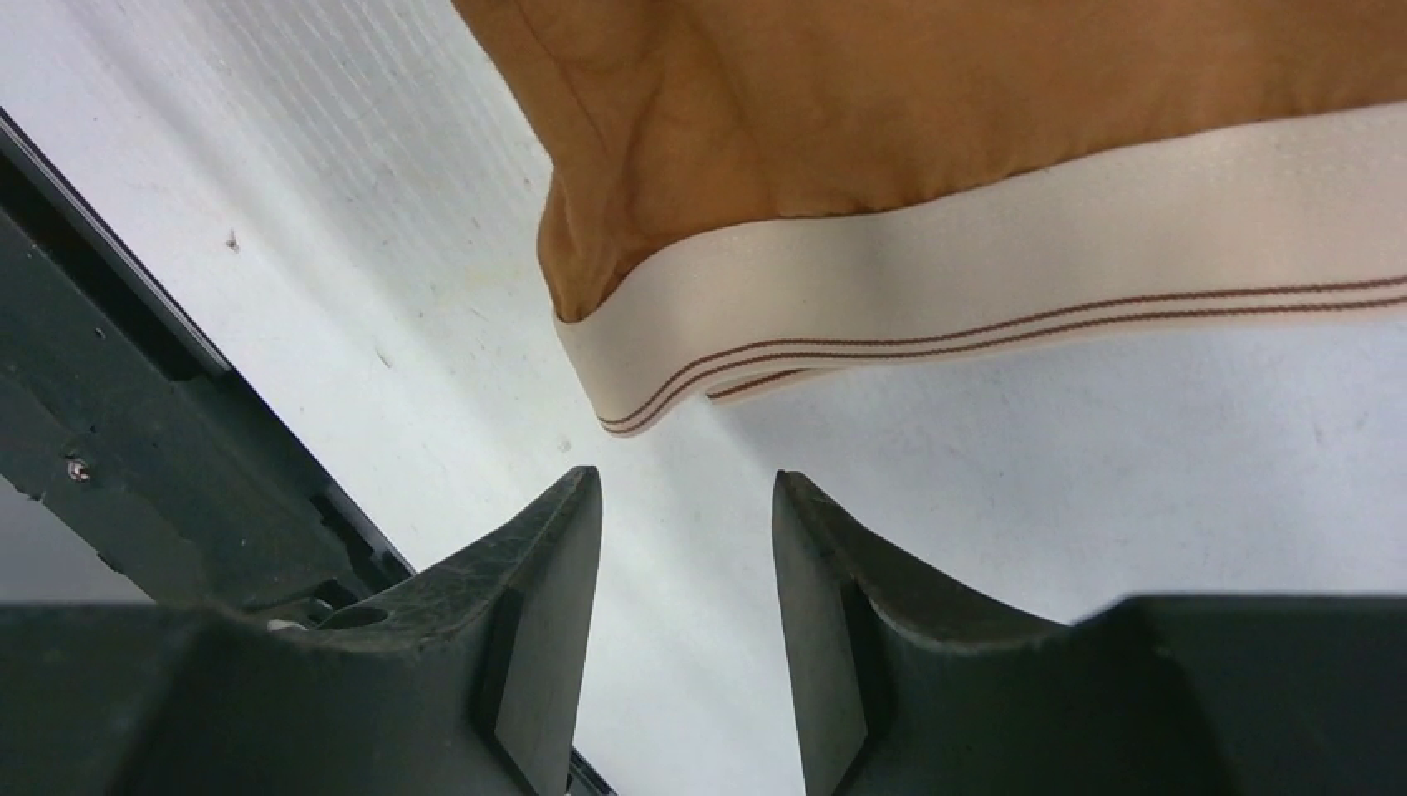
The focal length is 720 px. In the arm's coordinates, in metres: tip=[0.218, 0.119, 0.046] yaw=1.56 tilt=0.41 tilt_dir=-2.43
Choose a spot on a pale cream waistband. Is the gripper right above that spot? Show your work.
Pale cream waistband: at (1238, 223)
Going straight down, the gripper lands at: (723, 398)
Gap right in the picture ≈ 0.092 m
Gap up in the picture ≈ 0.054 m
Picture right, in the arm's axes = (cos(yaw), sin(yaw)) = (cos(1.56), sin(1.56)) = (0.011, 1.000)
Picture up, in the arm's axes = (-sin(yaw), cos(yaw)) = (-1.000, 0.011)
Move = gap right × picture right + gap up × picture up = 0.092 × (0.011, 1.000) + 0.054 × (-1.000, 0.011) = (-0.053, 0.093) m
Target = tip + move = (0.218, 0.119) + (-0.053, 0.093) = (0.165, 0.212) m
Distance to move = √((-0.053)² + 0.093²) = 0.107 m
Lined up (within 0.02 m)? 0.107 ≥ 0.02, so no
